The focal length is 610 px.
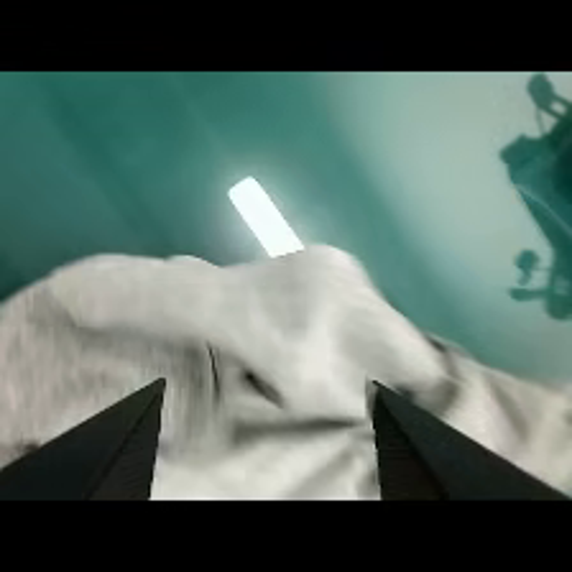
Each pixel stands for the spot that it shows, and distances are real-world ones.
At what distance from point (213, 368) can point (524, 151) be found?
31.0 cm

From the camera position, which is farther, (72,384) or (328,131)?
(328,131)

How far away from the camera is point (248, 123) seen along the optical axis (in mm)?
339

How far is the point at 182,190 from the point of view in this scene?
0.308 m

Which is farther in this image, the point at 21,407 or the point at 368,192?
the point at 368,192

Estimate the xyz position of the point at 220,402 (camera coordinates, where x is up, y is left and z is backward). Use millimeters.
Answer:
(-50, 22, -291)

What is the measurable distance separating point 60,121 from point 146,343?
11.0cm

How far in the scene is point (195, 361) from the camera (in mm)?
286

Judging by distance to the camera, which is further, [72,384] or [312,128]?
[312,128]

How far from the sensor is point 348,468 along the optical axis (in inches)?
12.62

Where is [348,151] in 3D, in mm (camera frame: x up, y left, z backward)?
(88, -50, -373)

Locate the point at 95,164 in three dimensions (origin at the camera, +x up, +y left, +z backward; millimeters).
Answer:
(61, 80, -287)

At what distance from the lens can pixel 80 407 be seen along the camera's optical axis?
0.854ft

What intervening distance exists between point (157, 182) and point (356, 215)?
0.409ft

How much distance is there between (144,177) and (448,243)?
0.207 metres

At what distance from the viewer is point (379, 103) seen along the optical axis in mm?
395

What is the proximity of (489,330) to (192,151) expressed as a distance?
228mm

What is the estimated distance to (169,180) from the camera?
1.002 ft

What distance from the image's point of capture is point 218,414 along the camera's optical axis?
0.290 metres

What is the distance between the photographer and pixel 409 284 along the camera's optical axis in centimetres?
37.6

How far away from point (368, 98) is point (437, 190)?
0.075m
